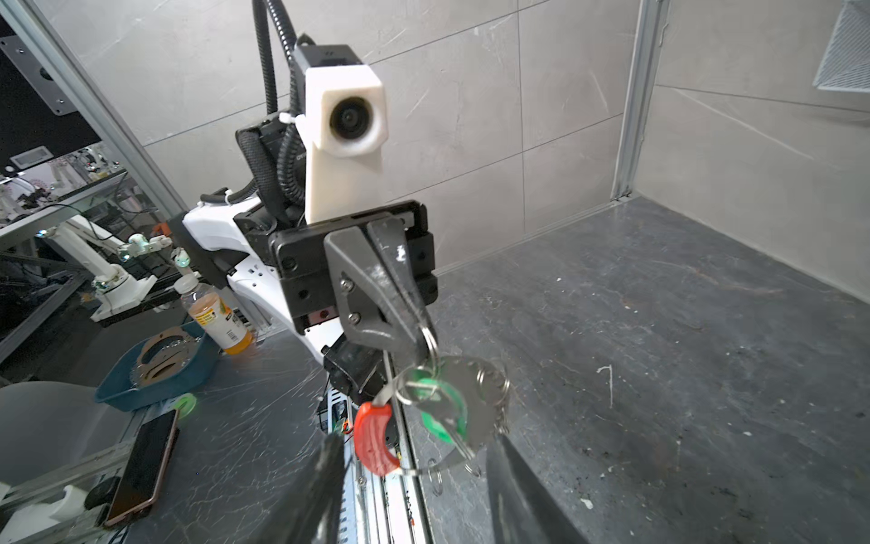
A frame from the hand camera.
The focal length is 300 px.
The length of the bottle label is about 100 mm.
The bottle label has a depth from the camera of 669 mm.
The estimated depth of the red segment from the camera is 315 mm.
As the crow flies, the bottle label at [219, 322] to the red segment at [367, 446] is 523 mm.
